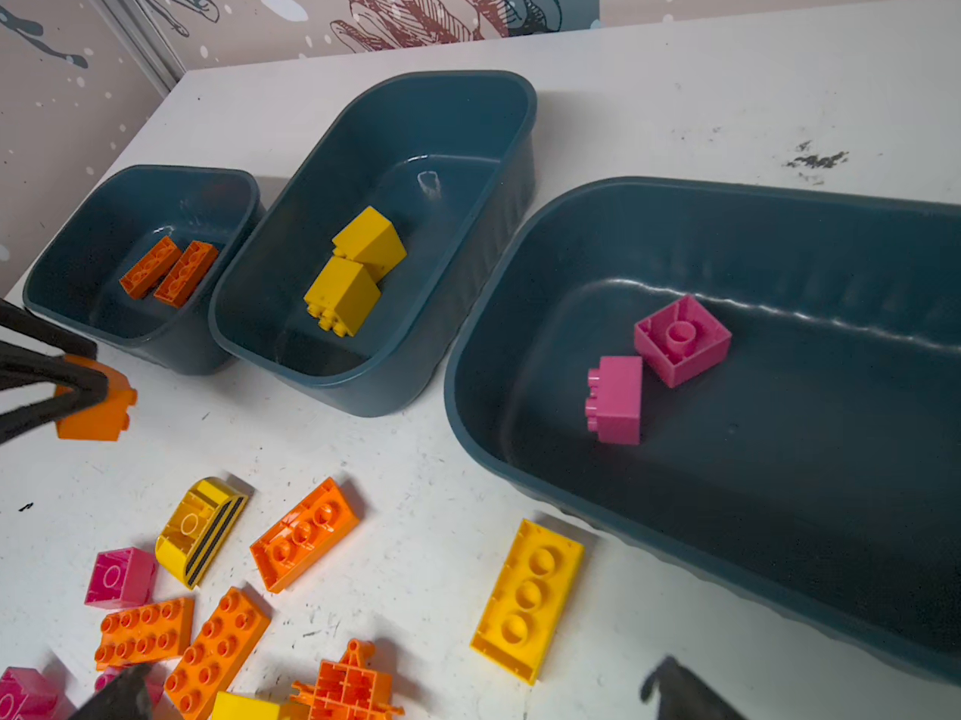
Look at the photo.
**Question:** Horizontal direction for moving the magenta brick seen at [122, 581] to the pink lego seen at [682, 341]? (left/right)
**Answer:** right

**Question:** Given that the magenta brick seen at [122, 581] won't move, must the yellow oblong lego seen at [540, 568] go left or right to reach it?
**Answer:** left

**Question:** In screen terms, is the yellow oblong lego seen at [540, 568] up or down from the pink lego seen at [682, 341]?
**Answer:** down

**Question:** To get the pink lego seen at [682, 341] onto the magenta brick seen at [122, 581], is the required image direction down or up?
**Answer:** down

